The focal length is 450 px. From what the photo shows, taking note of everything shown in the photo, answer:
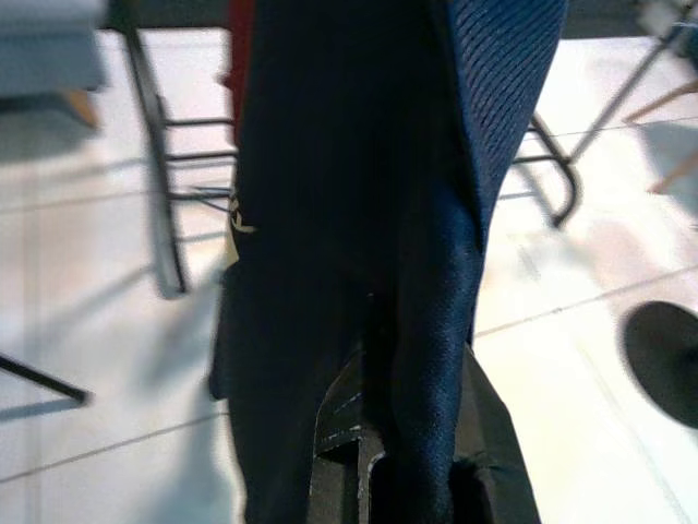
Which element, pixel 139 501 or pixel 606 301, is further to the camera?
pixel 606 301

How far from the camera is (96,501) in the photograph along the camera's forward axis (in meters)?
0.688

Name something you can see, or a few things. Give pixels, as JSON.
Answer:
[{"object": "garment", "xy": [360, 218]}]

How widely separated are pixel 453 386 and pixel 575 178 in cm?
129.0

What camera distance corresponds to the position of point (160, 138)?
82.1cm

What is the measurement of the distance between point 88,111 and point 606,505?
4.445 feet

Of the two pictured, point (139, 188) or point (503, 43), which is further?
point (139, 188)

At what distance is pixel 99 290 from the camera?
33.49 inches

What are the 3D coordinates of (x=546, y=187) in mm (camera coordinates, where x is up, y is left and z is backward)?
(214, -554, -1273)

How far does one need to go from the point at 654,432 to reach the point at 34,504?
114.1cm

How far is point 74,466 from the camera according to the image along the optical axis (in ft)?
2.317

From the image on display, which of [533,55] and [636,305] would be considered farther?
[636,305]

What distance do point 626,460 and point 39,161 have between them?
4.512 feet

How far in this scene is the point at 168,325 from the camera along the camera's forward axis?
844 mm

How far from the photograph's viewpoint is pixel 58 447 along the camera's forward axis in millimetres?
714

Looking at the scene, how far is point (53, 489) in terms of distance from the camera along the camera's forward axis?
686 millimetres

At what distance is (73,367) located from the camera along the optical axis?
2.553ft

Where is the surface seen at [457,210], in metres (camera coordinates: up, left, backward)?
(0.007, -0.015, -0.063)
